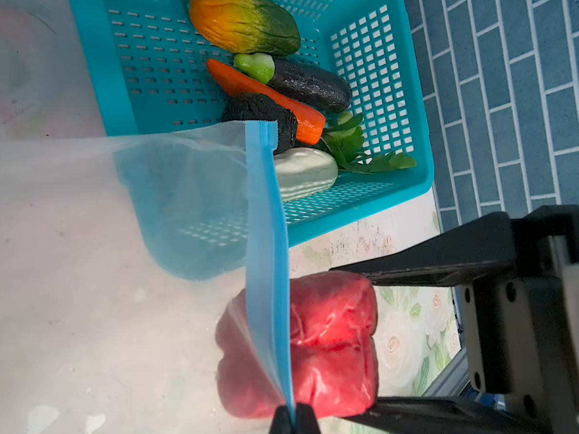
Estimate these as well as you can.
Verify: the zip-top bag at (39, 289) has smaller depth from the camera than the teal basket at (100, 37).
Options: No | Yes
No
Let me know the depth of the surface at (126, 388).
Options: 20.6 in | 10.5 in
10.5 in
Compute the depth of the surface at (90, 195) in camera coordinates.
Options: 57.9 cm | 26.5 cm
26.5 cm
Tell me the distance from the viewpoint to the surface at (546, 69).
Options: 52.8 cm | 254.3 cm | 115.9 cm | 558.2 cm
52.8 cm
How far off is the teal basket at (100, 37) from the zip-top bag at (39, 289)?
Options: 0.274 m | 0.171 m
0.171 m
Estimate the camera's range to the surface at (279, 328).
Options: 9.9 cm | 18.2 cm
9.9 cm
